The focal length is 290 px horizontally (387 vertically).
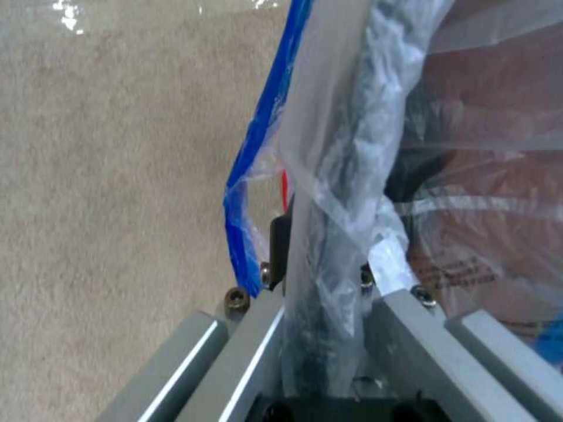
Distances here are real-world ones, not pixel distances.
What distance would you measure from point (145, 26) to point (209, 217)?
0.690ft

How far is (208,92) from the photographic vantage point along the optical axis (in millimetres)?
407

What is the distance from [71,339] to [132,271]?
0.330ft

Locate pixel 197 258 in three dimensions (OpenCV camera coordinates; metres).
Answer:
(-0.120, 0.053, 0.412)

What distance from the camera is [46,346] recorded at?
0.371 metres

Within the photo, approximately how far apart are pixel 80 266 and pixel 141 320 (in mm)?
95

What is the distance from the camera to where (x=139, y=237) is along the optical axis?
0.393m

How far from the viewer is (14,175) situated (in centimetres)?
35.6

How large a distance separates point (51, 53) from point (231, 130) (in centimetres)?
23.4

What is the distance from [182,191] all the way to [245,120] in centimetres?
11.8

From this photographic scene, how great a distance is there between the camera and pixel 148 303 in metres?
0.398

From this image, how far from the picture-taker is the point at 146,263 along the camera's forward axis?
1.299 ft

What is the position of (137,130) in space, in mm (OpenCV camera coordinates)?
(-194, -79, 387)

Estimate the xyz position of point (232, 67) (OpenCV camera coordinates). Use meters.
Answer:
(-0.070, -0.152, 0.413)

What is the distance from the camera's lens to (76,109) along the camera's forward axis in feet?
1.211

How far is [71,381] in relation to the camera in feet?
1.245

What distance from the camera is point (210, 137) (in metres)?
0.410

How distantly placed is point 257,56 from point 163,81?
0.442ft
